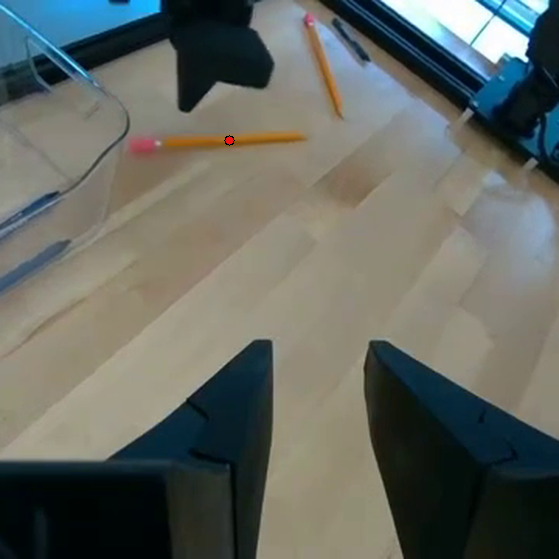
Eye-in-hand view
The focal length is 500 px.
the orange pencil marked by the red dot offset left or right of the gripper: Left by 2.2 inches
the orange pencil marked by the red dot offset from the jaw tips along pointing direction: 17.0 inches
